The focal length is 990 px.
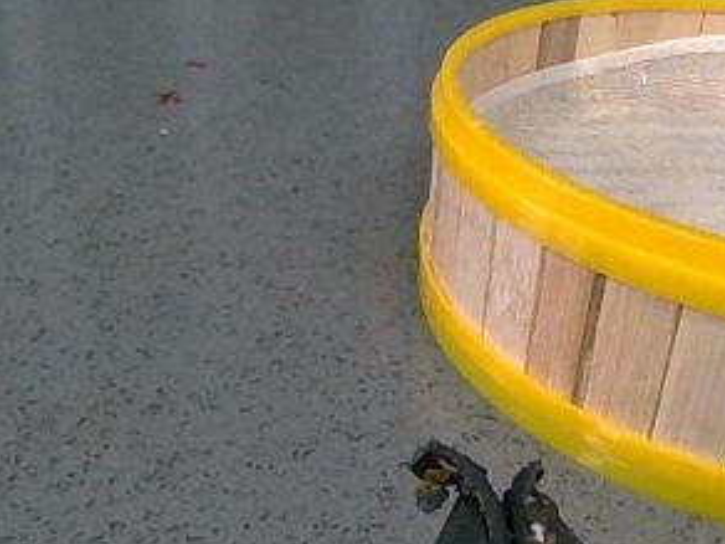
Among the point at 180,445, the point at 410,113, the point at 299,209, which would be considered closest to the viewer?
the point at 180,445

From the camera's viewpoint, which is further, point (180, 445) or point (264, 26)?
point (264, 26)

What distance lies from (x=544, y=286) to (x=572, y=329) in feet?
0.037

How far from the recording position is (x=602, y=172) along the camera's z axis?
0.314 m

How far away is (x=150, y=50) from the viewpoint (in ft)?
1.631

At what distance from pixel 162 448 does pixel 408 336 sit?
3.10 inches

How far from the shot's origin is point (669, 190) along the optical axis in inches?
12.00

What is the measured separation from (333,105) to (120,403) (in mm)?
224

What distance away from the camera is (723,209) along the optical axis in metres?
0.293

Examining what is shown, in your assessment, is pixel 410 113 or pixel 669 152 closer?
pixel 669 152

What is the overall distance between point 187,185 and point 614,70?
0.162 m

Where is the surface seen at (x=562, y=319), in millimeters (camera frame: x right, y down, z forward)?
(45, 11, 223)

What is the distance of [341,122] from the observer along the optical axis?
421 millimetres

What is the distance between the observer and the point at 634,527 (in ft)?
0.702

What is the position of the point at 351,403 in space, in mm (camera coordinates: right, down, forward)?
(-3, 33, 250)

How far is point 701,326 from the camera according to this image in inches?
7.86

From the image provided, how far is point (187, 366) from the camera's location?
0.262m

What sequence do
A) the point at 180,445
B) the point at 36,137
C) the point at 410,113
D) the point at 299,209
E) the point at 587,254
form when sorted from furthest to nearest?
the point at 410,113, the point at 36,137, the point at 299,209, the point at 180,445, the point at 587,254

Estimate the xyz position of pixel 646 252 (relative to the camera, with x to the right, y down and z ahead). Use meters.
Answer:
(0.058, -0.004, 0.200)

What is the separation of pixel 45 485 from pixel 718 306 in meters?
0.148

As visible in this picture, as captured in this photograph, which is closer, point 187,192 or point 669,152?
point 669,152

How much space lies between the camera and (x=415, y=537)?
21.0cm
